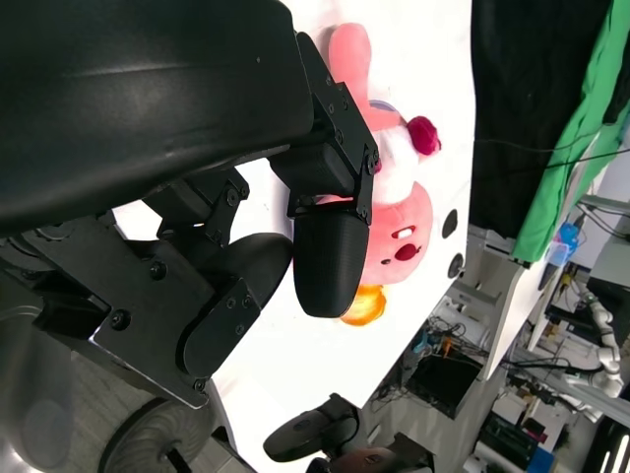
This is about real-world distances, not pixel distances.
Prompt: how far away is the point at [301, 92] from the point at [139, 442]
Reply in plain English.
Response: Estimated: 52.7 inches.

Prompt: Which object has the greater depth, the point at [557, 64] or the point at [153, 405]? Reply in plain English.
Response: The more distant is the point at [153, 405].

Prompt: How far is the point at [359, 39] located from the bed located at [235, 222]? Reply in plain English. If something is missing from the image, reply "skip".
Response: skip

